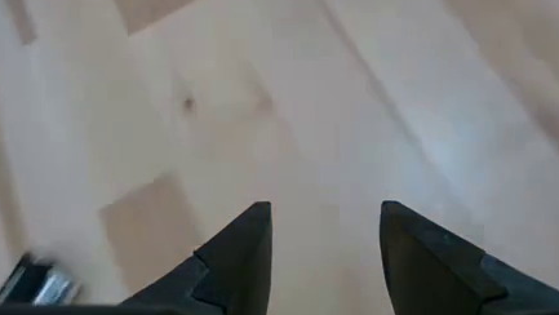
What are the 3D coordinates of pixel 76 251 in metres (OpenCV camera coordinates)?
(-0.090, 0.042, 0.187)

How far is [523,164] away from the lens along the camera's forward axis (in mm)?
163

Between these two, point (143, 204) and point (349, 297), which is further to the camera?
point (143, 204)

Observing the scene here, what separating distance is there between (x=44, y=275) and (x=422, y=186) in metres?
0.160

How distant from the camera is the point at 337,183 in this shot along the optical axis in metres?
0.174

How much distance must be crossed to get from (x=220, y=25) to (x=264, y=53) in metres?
0.028

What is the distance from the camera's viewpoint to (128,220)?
7.35 inches

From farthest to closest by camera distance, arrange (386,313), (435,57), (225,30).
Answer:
1. (225,30)
2. (435,57)
3. (386,313)

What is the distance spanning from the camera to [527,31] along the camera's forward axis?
176mm

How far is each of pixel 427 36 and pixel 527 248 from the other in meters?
0.096

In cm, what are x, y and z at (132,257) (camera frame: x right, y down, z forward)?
(-6.3, 4.3, 18.2)

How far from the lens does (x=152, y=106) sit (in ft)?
0.653

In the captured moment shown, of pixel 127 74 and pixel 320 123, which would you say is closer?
pixel 320 123

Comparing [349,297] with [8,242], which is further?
[8,242]

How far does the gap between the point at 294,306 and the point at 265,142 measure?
0.069 metres

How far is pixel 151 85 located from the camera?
202 millimetres

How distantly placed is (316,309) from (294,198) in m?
0.044

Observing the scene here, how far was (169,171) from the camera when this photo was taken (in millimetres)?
189

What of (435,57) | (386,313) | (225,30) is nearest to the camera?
(386,313)

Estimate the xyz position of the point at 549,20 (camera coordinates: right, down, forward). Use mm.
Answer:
(116, -59, 176)

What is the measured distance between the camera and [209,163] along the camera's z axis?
18.7 centimetres

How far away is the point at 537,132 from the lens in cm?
16.5

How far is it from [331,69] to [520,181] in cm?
9.0
